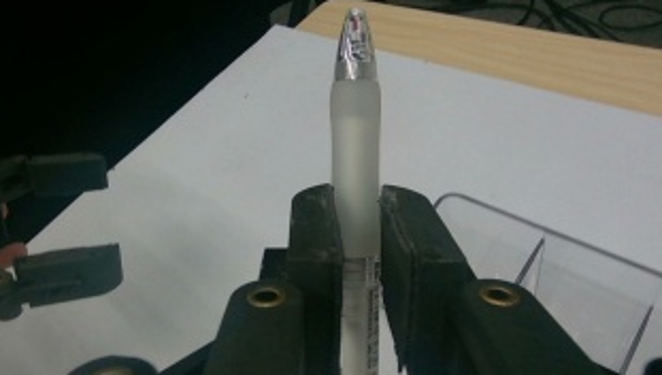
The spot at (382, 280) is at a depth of 9.7cm.
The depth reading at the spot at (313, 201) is 10.0cm.
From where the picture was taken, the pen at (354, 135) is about 9.6cm away.
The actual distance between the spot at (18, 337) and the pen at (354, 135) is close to 37.0cm.
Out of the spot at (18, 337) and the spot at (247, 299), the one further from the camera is the spot at (18, 337).
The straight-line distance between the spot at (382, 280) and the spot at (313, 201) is 2.2cm.
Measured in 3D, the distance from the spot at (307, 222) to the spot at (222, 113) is 39.2cm.
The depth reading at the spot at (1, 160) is 26.1cm.
